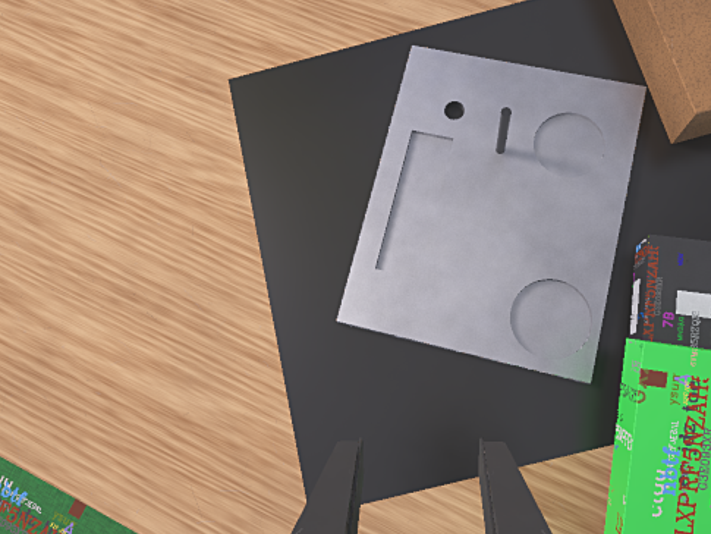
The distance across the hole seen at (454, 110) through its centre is 1.5 centimetres.
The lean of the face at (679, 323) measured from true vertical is 90 deg.
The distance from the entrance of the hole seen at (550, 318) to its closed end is 0.5 centimetres.
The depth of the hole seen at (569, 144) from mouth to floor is 0.4 centimetres.
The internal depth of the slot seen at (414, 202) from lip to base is 0.5 centimetres.
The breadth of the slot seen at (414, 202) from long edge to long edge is 3.1 centimetres.
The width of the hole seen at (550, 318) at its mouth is 5.3 centimetres.
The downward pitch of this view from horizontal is 74 deg.
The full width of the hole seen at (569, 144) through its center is 4.9 centimetres.
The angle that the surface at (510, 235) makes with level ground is 0 deg.
